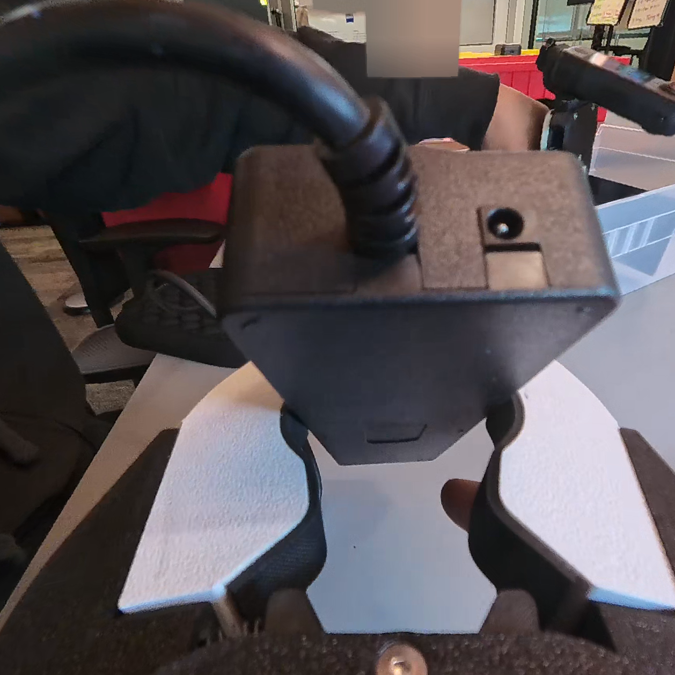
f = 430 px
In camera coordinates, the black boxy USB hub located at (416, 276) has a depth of 4.9 cm.
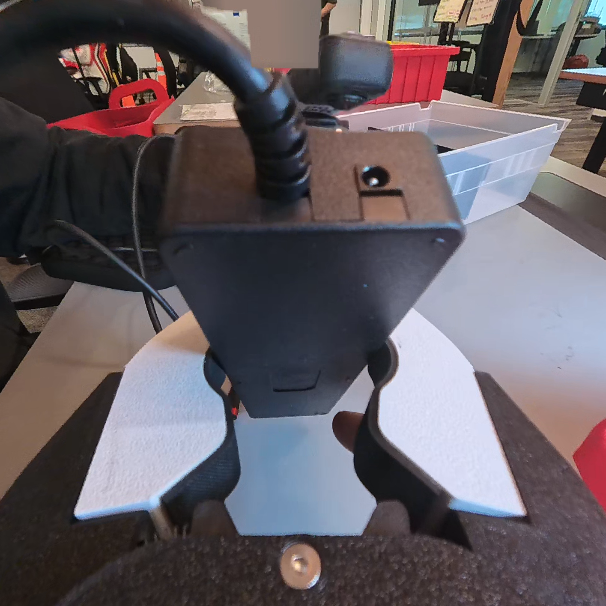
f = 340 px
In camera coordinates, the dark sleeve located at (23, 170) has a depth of 34.0 cm.
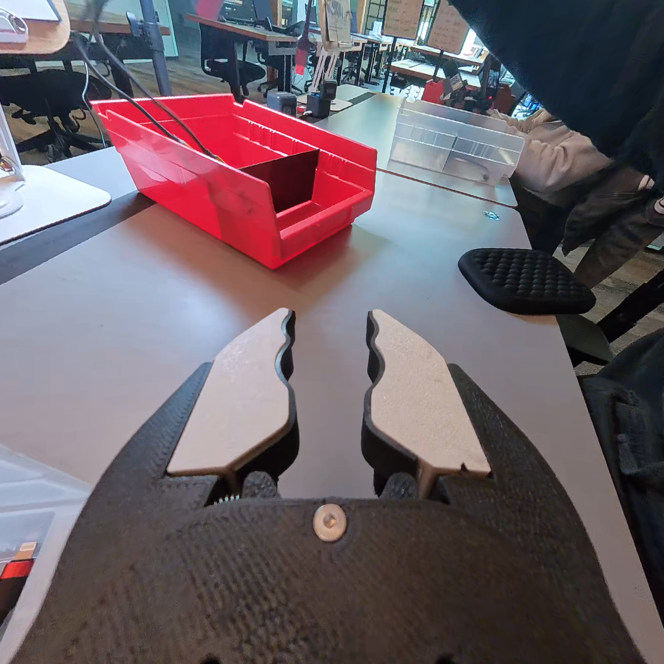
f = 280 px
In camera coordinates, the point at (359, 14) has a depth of 490.5 cm.
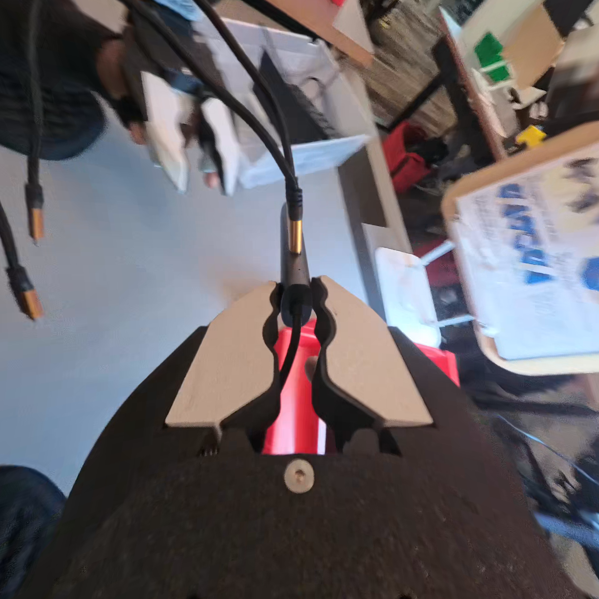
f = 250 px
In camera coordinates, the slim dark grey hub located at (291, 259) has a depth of 13.1 cm.
